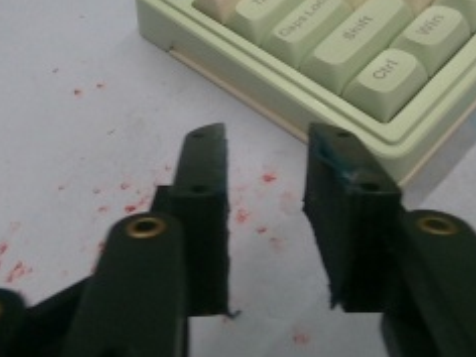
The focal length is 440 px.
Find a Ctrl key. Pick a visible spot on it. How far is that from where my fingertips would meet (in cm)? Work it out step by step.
Where the fingertips would meet: at (263, 171), depth ≈ 10.8 cm
Ctrl key: at (390, 79), depth ≈ 13.5 cm
Ahead = object depth - fingertip depth = 13.5 - 10.8 = 2.7 cm
Right of the fingertips ≈ 4.0 cm
Down from the fingertips ≈ -3.0 cm
Total distance = √(ahead² + right² + down²) = √(2.7² + 4.0² + (-3.0)²) = 5.7 cm
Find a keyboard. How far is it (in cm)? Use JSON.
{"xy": [362, 39], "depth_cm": 14.4}
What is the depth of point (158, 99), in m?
0.195
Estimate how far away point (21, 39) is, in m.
0.243
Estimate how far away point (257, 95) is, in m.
0.169
